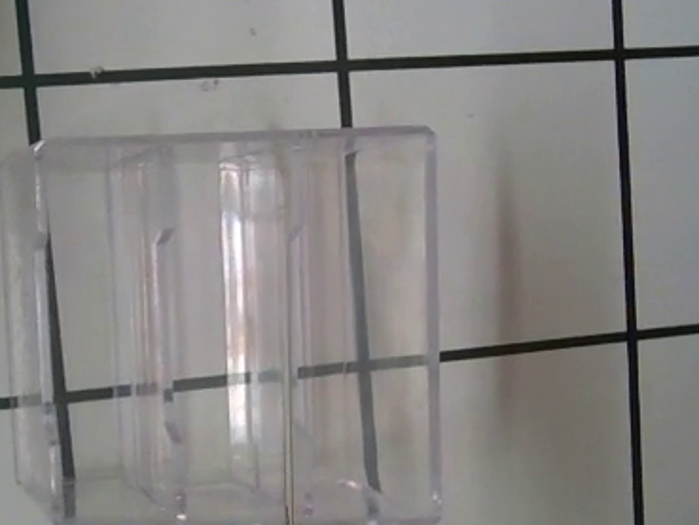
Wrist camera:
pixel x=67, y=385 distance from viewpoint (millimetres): 228
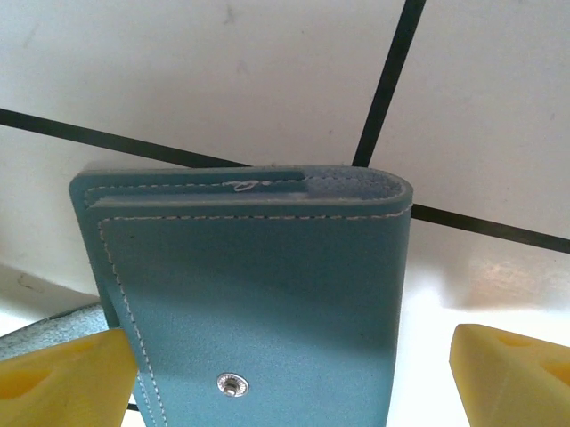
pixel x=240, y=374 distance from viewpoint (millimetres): 91
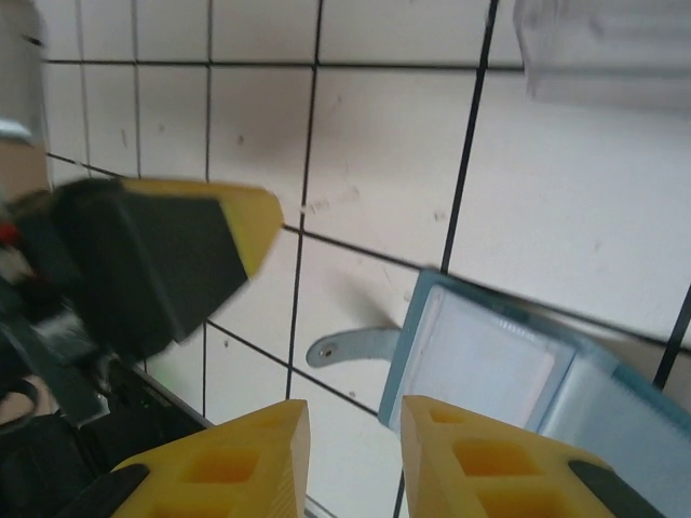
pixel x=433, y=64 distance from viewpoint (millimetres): 205
